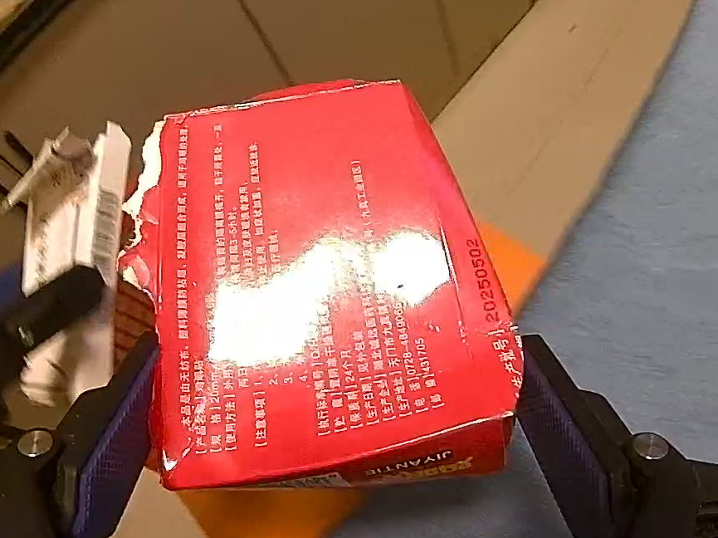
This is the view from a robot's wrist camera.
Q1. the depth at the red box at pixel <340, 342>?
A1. roughly 11 centimetres

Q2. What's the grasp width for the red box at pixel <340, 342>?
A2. roughly 8 centimetres

